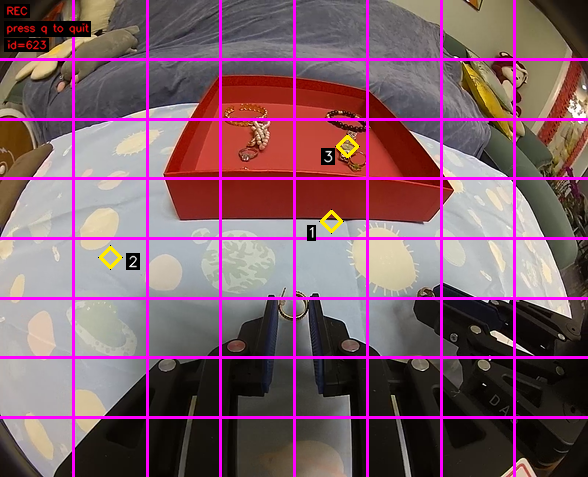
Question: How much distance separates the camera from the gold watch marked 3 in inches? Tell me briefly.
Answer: Depth: 9.8 inches.

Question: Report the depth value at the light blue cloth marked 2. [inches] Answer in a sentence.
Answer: It's roughly 5.4 inches from the lens.

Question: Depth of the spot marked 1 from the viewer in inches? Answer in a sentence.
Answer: The spot marked 1 sits about 7.5 inches away.

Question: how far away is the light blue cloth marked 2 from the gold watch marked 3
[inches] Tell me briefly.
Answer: Looks like 10.6 inches.

